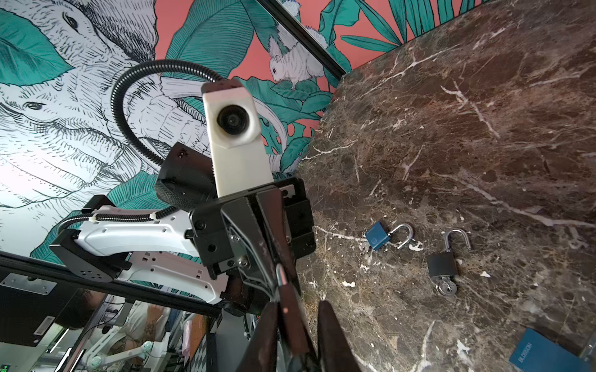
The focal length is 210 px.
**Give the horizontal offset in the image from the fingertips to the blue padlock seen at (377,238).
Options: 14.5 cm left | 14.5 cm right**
14.5 cm right

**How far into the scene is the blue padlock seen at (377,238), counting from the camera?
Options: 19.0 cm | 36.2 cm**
36.2 cm

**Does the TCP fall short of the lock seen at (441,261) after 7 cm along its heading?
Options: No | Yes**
Yes

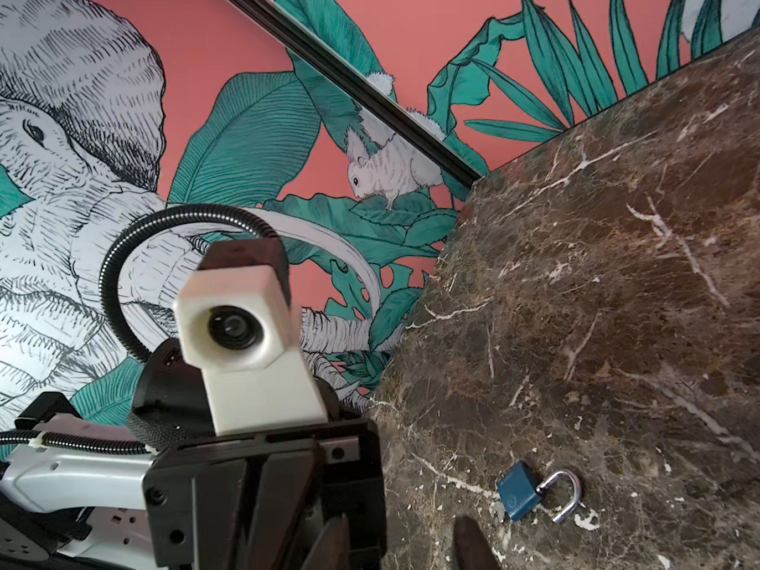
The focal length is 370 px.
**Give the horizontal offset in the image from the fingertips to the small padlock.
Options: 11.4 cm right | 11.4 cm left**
11.4 cm right

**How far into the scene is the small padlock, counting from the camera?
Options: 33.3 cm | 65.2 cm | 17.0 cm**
33.3 cm

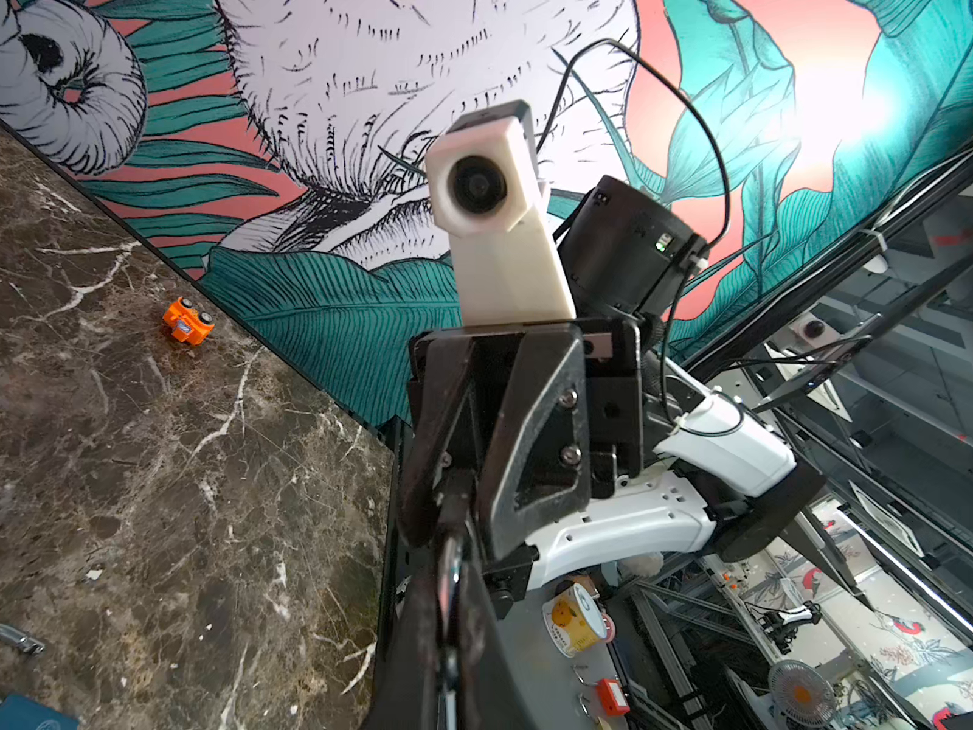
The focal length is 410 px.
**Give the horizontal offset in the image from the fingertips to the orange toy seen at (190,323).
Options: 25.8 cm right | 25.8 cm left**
25.8 cm left

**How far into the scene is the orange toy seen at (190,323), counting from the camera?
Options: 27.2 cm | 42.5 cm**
42.5 cm

